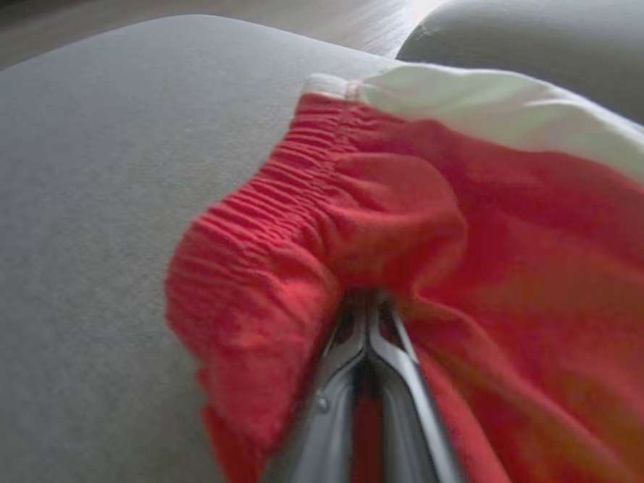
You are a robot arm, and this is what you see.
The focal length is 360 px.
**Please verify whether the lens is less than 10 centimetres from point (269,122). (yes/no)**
No

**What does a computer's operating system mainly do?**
Manages the hardware and runs programs

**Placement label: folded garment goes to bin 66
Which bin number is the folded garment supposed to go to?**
Bin 66

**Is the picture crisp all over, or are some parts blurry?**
It's a bit soft overall, with the gripper at the bottom looking blurry.

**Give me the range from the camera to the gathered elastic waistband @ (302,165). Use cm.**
14 centimetres

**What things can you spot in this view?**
A red and white piece of fabric, a metal gripper, grey rounded surfaces and a bit of brownish floor.

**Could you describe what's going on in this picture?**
A metal gripper reaches in from the bottom edge and presses into or pinches a piece of red fabric with a gathered, elastic-looking edge and a white band along one side. The fabric lies on a smooth grey surface, with another rounded grey shape and a bit of brownish floor visible at the top.

